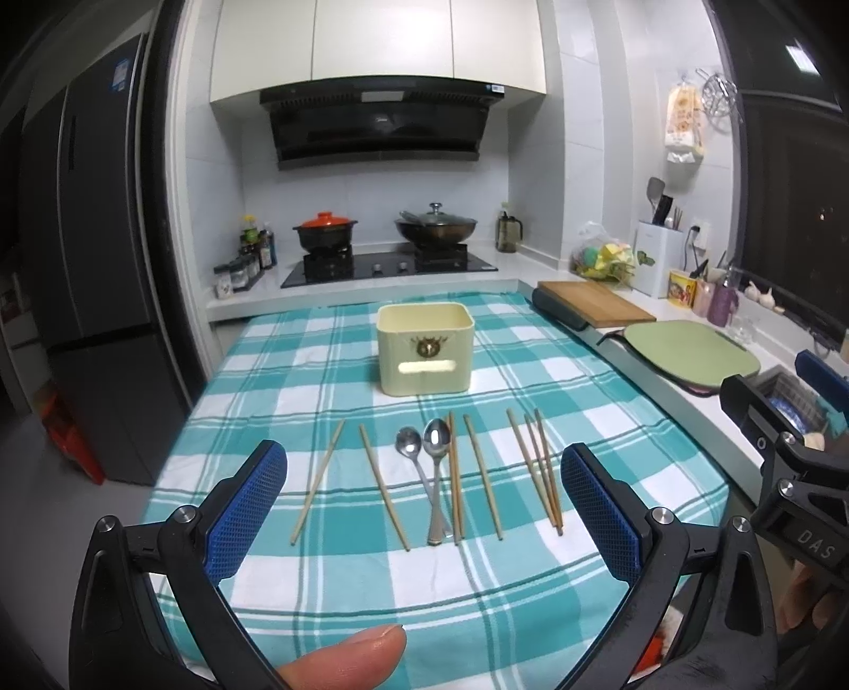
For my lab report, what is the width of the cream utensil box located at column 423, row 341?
approx. 0.153 m
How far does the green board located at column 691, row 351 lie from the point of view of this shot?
approx. 0.532 m
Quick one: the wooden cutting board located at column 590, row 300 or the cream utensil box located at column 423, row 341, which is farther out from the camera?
the wooden cutting board
